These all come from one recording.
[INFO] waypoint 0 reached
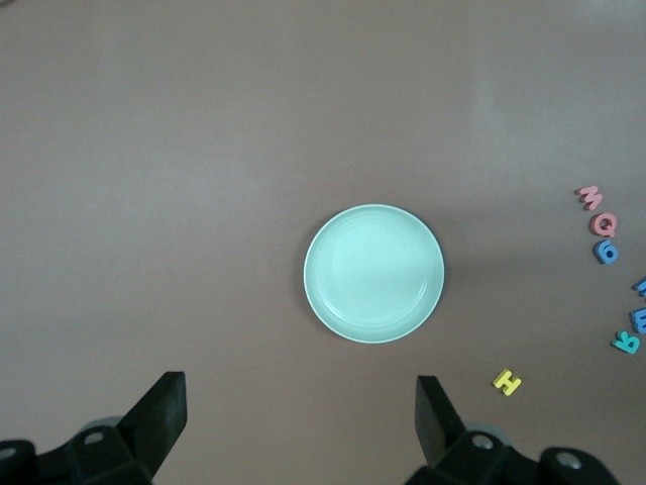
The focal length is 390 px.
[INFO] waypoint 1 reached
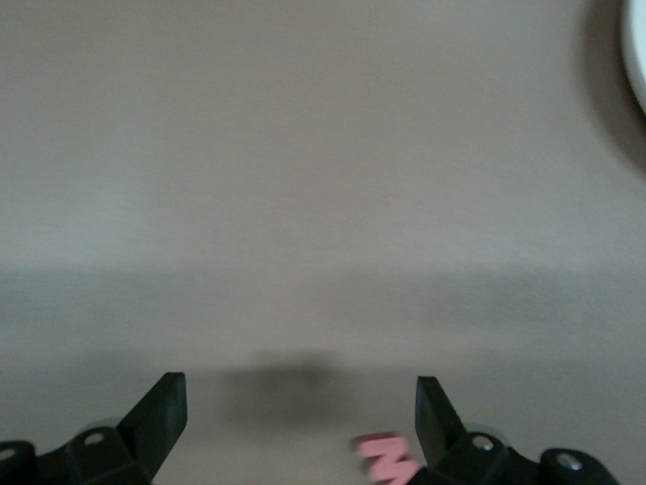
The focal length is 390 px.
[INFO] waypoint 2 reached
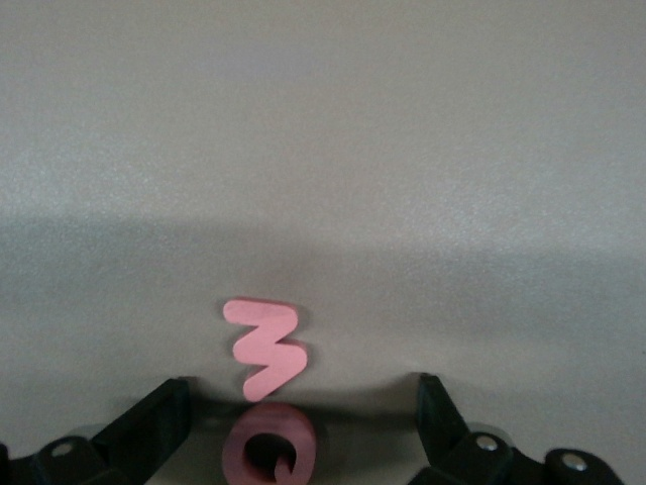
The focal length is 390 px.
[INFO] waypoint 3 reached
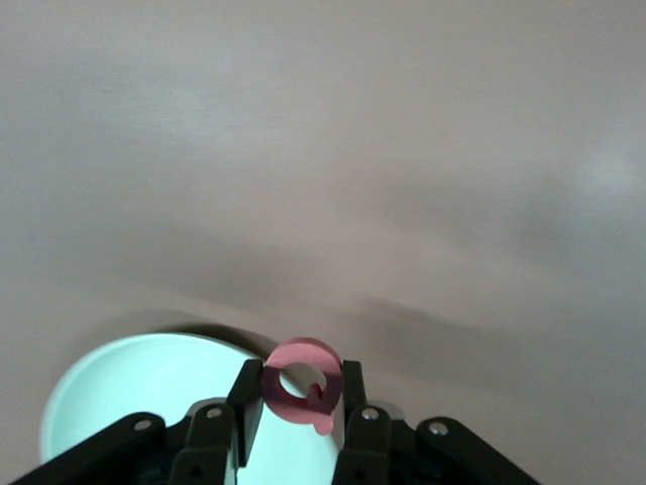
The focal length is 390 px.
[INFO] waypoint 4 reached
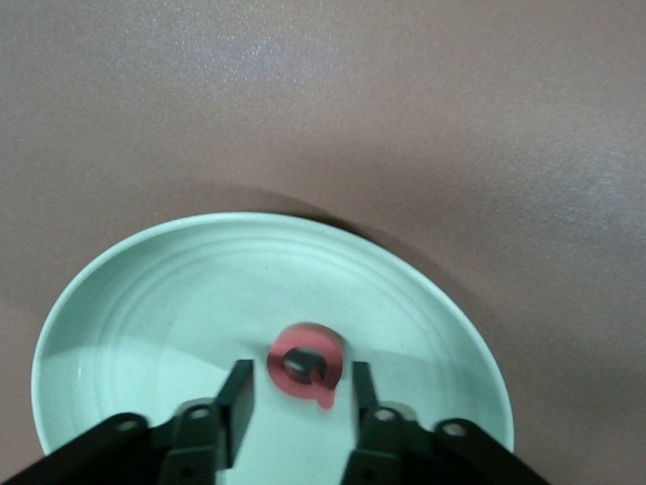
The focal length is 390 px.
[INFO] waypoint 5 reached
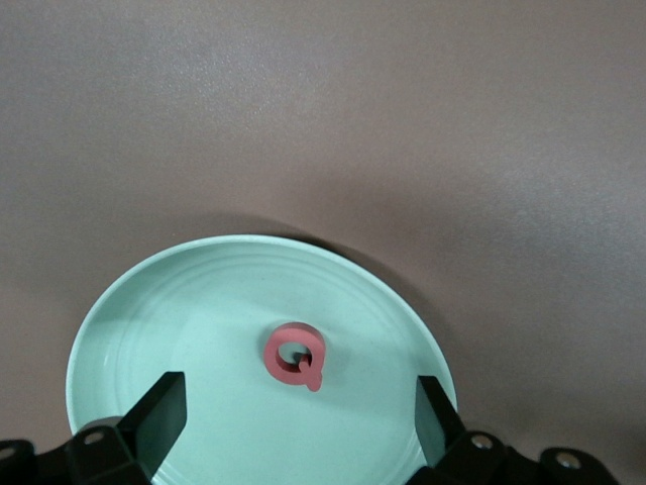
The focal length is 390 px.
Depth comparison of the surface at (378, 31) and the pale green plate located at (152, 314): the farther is the pale green plate located at (152, 314).
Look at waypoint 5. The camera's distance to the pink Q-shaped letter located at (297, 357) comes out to 210 millimetres.
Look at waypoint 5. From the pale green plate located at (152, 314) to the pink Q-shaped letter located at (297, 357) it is 80 millimetres.
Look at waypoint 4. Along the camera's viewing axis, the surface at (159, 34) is 143 millimetres out.
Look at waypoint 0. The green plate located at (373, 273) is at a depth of 574 millimetres.
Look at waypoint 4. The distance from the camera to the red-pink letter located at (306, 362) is 167 millimetres.
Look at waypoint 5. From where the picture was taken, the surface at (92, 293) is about 216 millimetres away.
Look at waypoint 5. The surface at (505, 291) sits 200 millimetres from the camera.
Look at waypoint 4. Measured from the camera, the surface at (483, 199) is 149 millimetres away.
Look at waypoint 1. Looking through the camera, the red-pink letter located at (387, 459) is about 210 millimetres away.
